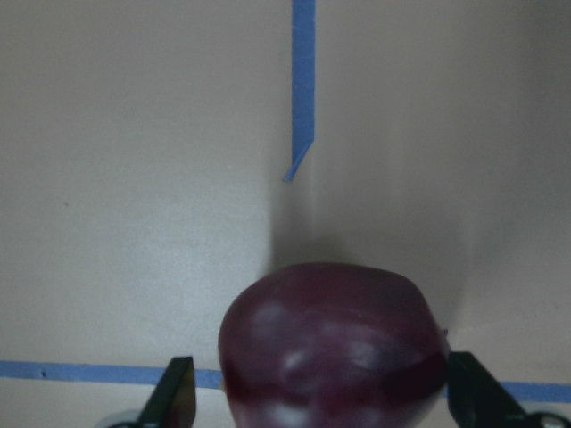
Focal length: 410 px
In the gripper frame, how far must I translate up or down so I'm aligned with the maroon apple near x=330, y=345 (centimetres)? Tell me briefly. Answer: Should be 1.5 cm up.
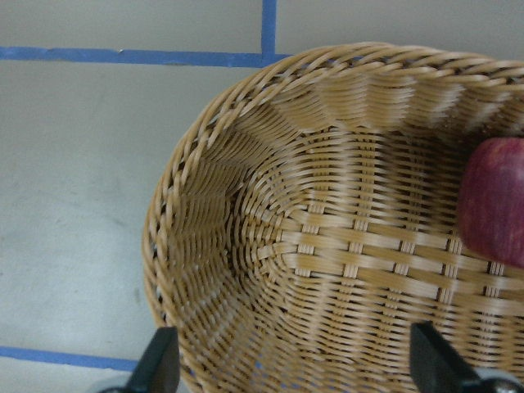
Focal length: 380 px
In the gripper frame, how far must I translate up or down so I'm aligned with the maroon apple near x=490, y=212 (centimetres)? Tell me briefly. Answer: Should be 4.5 cm up.
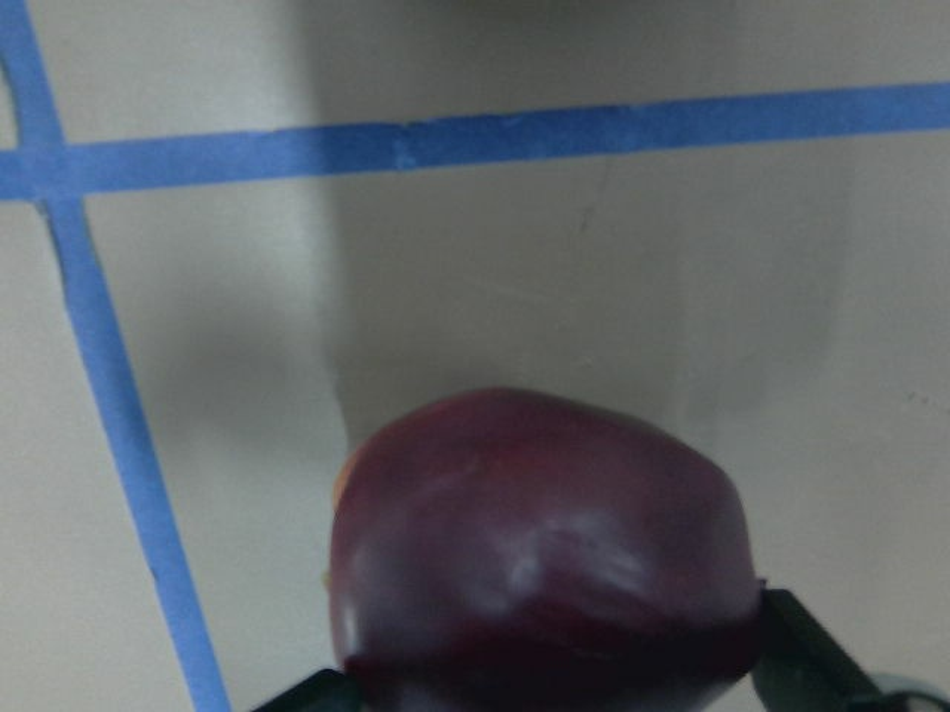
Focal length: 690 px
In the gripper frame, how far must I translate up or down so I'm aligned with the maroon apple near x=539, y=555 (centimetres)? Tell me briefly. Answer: Should be 2.4 cm up.
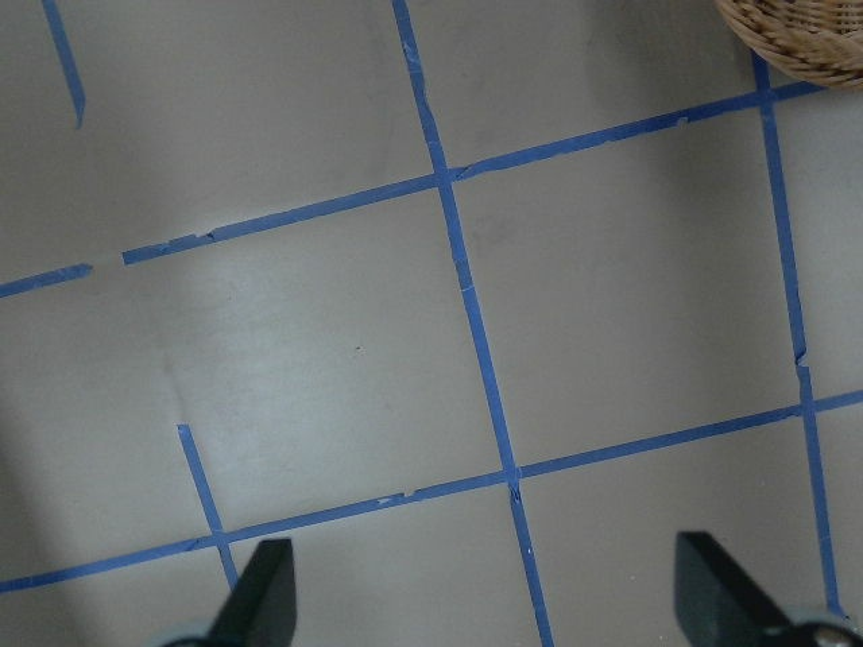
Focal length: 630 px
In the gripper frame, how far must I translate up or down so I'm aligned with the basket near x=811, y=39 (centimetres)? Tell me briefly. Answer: Should be 21.6 cm up.
